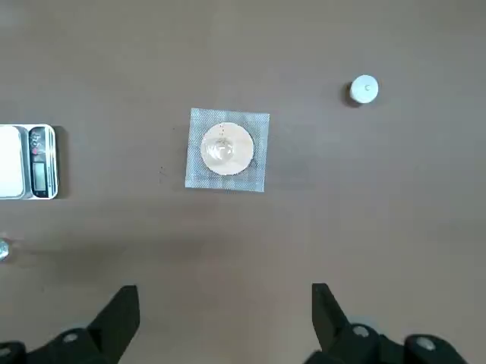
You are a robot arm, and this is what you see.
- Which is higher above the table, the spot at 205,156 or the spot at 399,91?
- The spot at 205,156.
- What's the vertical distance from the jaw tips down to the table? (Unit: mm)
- Approximately 444 mm.
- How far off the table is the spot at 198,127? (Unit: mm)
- Approximately 124 mm.
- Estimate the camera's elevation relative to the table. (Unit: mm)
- Approximately 595 mm.
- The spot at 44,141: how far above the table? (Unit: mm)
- Approximately 20 mm.
